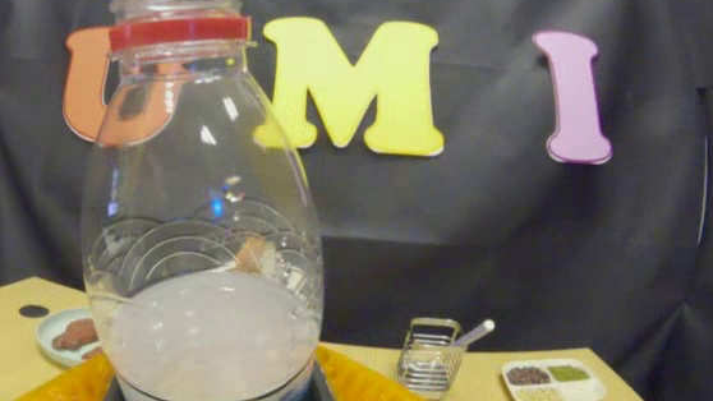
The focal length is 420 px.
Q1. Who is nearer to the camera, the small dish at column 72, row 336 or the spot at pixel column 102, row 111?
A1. the small dish at column 72, row 336

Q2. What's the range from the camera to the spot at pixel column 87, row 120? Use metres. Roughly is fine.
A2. ~0.76 m

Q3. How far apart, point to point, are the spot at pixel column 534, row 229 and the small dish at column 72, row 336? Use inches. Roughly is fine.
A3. ~31 in

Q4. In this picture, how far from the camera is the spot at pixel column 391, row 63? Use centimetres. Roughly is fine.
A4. ~75 cm

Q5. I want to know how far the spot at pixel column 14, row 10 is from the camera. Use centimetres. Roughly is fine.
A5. ~72 cm

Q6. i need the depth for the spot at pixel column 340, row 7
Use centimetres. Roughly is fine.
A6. ~76 cm

